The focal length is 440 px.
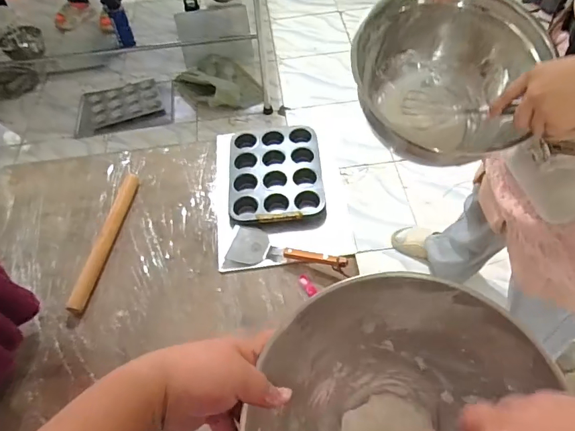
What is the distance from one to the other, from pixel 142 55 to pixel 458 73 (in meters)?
1.91

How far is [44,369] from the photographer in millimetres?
705

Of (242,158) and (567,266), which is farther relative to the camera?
(242,158)

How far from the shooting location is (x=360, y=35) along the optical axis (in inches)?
22.63

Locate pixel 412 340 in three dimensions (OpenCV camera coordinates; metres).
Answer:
(0.118, 0.118, 0.410)

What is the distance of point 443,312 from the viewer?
0.38 meters

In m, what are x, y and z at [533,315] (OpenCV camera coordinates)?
(0.432, 0.176, 0.766)

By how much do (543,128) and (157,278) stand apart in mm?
631

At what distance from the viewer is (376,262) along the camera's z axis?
1.45 meters

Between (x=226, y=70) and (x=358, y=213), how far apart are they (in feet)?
3.14

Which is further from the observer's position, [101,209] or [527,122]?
[101,209]

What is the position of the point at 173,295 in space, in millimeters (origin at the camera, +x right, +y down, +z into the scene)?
(-196, 138, 748)

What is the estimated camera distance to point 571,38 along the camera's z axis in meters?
0.57

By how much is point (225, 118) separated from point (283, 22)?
76.5cm

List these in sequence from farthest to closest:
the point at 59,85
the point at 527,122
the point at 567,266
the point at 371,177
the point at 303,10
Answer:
the point at 303,10 → the point at 59,85 → the point at 371,177 → the point at 567,266 → the point at 527,122

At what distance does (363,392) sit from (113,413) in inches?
9.29

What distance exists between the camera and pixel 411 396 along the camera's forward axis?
1.357 ft

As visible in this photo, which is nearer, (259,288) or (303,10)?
(259,288)

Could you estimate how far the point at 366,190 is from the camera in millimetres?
1646

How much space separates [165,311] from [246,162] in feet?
1.13

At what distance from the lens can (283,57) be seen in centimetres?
211.8

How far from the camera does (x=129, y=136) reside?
179.3cm

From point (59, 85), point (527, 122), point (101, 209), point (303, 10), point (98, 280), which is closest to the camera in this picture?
point (527, 122)
